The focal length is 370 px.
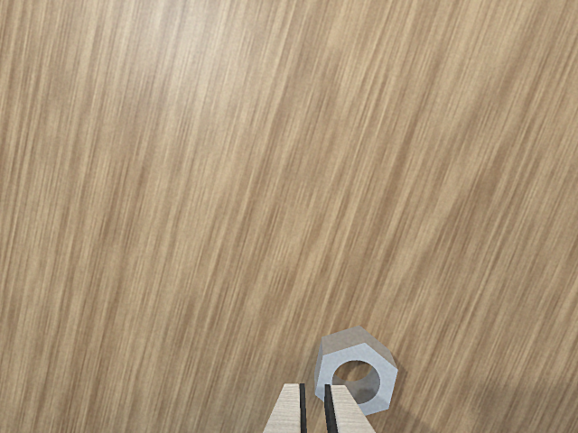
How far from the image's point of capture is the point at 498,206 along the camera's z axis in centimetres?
19.4

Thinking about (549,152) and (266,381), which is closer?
(549,152)

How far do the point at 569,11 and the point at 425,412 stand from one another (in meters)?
0.221

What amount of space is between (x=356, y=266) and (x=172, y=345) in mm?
114

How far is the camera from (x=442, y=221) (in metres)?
0.197

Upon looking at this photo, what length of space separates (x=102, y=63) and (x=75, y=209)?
79mm

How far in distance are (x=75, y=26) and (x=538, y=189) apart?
0.252m

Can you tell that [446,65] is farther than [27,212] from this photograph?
No

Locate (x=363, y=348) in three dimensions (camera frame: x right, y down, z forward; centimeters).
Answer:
(3.8, 6.7, 18.8)

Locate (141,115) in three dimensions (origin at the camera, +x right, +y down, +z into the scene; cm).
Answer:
(-7.8, -5.3, 19.6)

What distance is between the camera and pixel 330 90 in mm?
190

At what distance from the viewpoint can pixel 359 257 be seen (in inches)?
7.95

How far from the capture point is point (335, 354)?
189 mm

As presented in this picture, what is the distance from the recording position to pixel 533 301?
7.91 inches

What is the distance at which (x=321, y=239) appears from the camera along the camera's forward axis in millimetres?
202

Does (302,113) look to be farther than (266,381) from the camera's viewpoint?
No

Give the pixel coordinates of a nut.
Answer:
[360, 348]

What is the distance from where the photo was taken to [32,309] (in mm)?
216
